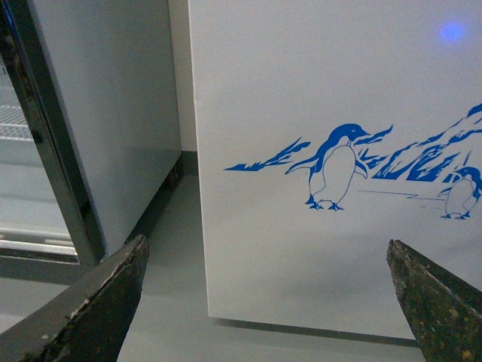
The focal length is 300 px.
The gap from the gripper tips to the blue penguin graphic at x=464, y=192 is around 14 inches.
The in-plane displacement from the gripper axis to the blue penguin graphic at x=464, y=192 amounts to 10 inches right and 5 inches down.
